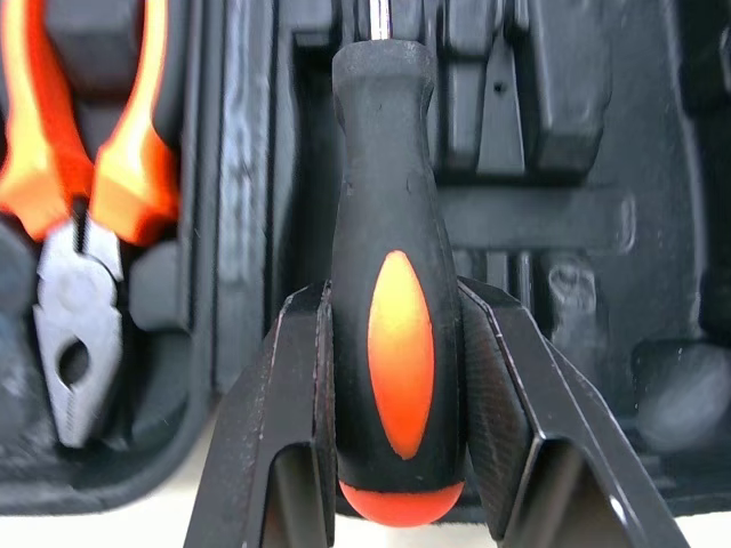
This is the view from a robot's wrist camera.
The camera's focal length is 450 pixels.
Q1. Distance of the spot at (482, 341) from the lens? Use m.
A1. The camera is 0.072 m from the spot at (482, 341).

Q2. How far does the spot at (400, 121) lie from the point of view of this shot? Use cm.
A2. Estimated at 8.9 cm.

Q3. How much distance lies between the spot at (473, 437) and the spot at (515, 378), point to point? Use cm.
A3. It's about 1.9 cm.

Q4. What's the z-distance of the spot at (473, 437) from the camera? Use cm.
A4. Somewhere near 7.5 cm.

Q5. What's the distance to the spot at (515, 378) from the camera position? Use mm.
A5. Estimated at 62 mm.

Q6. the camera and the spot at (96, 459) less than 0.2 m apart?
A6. yes

